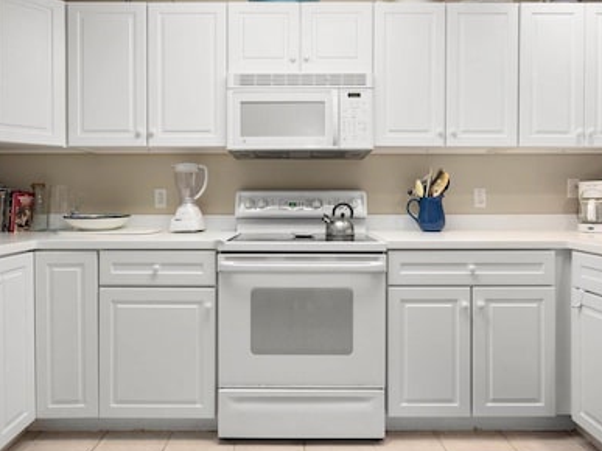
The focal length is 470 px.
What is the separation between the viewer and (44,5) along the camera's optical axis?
2374 mm

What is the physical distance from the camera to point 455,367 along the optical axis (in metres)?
2.26

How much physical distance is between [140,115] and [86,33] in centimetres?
52

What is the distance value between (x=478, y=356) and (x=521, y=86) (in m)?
1.44

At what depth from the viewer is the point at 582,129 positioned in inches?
101

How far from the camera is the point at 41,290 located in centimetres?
220

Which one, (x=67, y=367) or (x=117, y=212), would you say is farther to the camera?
(x=117, y=212)

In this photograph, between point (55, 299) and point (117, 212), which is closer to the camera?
point (55, 299)

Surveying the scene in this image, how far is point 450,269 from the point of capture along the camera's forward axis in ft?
7.40

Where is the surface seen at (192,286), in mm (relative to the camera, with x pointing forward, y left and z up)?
(2225, 512, -286)

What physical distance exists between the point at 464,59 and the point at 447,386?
168 cm

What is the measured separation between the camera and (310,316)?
7.24ft

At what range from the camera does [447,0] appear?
2799mm

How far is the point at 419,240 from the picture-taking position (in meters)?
2.28

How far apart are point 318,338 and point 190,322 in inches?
23.6

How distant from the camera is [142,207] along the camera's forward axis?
2866 mm

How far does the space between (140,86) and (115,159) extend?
56cm

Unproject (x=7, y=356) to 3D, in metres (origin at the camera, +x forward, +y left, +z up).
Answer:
(2.01, 1.25, -0.55)

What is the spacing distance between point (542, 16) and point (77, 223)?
2769mm

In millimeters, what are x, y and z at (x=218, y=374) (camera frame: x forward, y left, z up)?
(2218, 384, -687)

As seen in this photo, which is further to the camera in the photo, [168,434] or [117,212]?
[117,212]
